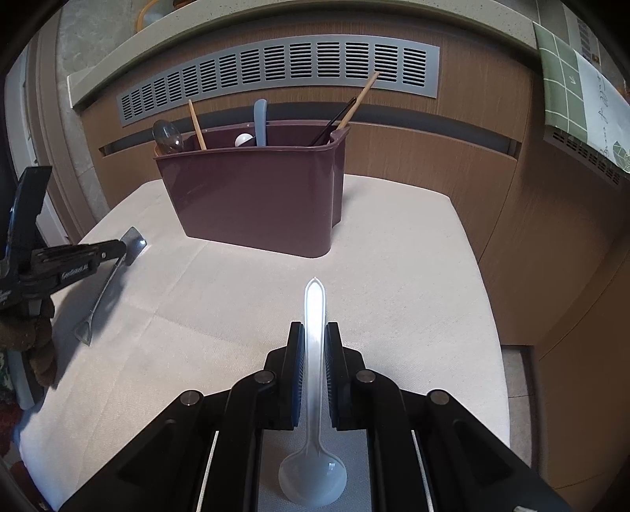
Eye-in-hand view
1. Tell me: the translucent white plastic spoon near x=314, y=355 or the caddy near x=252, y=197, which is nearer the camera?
translucent white plastic spoon
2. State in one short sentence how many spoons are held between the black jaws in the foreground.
There is one spoon between the jaws.
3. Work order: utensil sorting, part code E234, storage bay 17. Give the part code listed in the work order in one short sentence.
The part code is E234.
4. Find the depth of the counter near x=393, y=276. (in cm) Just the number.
20.6
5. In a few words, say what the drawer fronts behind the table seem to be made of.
Wood or wood-effect board
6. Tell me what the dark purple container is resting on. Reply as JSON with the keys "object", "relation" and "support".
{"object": "dark purple container", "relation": "on", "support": "white-covered table"}
